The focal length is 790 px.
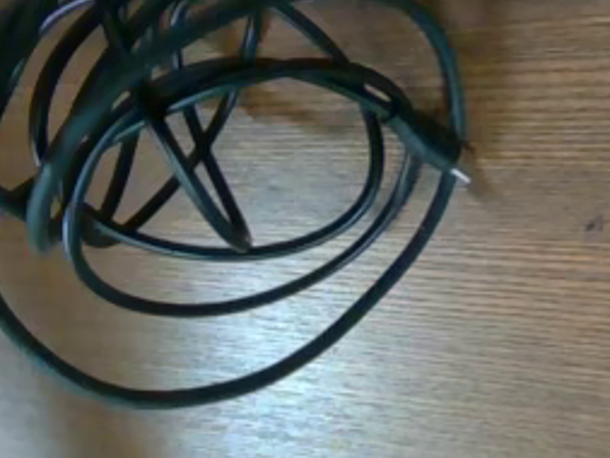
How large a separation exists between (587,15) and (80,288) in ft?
0.667

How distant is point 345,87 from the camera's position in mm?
177

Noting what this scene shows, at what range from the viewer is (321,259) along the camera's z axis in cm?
23.5

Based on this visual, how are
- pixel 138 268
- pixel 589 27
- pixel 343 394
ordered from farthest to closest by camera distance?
pixel 138 268 > pixel 343 394 > pixel 589 27

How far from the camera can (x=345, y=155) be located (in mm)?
217

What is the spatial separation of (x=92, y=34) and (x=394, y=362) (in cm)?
13.2

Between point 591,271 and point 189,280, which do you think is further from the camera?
point 189,280

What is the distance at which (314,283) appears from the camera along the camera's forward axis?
21.8 cm

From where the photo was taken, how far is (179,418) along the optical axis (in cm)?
29.8

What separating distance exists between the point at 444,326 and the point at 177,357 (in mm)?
107

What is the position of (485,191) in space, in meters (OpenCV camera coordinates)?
(0.046, -0.010, 0.197)

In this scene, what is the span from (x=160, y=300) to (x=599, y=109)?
165 mm

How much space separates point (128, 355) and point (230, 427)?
46mm

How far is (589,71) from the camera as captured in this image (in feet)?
0.562

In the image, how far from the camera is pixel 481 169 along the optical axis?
0.195 m

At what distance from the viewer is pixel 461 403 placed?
8.89 inches

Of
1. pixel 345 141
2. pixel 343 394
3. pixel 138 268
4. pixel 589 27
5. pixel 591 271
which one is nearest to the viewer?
pixel 589 27

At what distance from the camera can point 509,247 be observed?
0.652 ft

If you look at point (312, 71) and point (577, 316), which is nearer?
point (312, 71)

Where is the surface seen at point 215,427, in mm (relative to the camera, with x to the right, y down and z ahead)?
(-30, 71, 289)

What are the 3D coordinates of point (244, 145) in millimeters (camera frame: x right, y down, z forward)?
(-16, -24, 235)

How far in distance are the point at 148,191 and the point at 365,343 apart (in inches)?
3.32

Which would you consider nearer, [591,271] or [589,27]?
[589,27]
